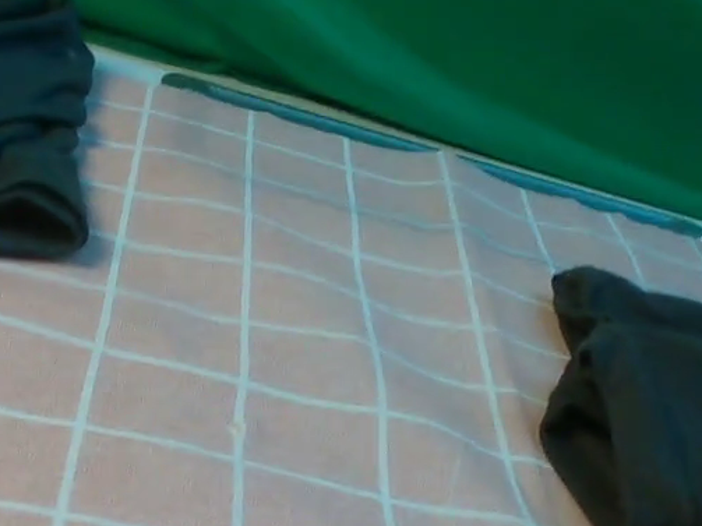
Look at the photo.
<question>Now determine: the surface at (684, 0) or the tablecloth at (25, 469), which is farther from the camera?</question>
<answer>The surface at (684, 0) is farther.</answer>
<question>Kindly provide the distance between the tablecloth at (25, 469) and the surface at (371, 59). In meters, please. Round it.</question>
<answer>Roughly 0.34 meters.</answer>
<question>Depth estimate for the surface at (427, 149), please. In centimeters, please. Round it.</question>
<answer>Looks like 64 centimeters.</answer>
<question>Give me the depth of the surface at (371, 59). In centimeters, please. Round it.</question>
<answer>63 centimeters.</answer>
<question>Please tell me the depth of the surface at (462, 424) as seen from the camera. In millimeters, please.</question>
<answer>Looks like 433 millimeters.</answer>
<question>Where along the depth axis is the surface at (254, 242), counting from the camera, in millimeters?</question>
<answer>I'd estimate 496 millimeters.</answer>
